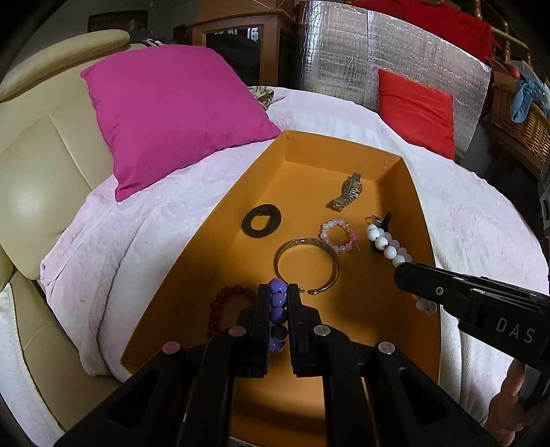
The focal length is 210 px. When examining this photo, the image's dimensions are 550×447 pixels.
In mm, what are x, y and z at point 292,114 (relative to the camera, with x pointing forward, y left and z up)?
(525, -50, 345)

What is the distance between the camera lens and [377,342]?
147 millimetres

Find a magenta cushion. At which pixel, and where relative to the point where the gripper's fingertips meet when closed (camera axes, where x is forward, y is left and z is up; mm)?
[171, 116], offset (160, 177, 242)

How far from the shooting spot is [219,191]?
29.3 centimetres

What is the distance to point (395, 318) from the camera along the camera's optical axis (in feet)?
0.526

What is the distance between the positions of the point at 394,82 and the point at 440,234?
838mm

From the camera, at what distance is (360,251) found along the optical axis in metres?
0.213

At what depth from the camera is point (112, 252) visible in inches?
8.28

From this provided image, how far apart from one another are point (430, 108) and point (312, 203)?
0.891 metres

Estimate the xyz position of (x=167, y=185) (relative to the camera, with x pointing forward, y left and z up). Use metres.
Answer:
(0.303, 0.171, 0.082)

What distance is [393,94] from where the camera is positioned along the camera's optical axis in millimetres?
654

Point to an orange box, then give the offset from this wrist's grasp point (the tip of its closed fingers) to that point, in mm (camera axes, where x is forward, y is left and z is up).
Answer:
(343, 144), offset (162, -108, 176)

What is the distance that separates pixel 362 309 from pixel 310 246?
84 millimetres

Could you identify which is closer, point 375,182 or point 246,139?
point 375,182

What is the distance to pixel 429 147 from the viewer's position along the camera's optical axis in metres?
0.630

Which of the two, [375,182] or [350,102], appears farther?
[350,102]

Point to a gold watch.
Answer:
(347, 196)

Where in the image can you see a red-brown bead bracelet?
(220,303)

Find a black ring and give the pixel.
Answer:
(261, 220)

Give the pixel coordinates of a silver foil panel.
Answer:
(343, 58)

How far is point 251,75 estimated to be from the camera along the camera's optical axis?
27.96 inches

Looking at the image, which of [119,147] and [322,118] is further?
[322,118]

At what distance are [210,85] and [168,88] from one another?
0.095m
